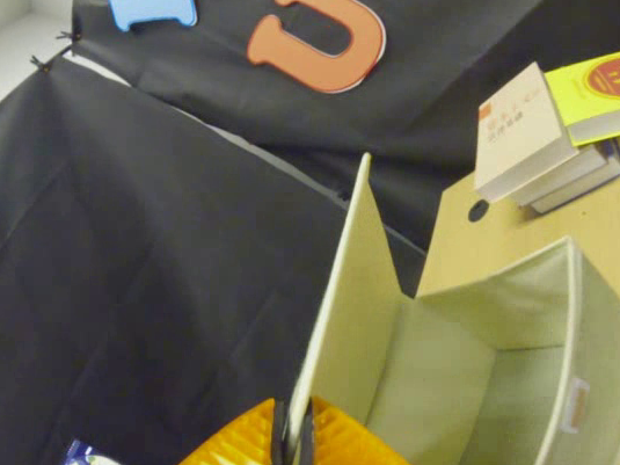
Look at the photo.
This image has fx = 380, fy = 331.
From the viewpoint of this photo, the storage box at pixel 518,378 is 35.6 centimetres away.
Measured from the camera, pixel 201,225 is 100.6 centimetres away.
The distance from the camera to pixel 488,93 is 64.6 centimetres.
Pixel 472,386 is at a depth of 37.0 centimetres.
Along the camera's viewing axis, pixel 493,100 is 61.3 centimetres out.
